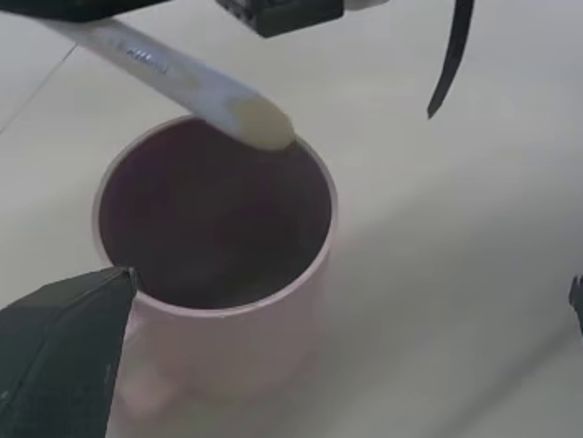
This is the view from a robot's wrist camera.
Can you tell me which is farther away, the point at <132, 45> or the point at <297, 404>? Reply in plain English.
Probably the point at <297, 404>.

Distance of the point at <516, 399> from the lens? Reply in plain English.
About 26.5 cm.

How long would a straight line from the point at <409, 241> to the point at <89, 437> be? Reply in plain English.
Straight line: 24.4 cm.

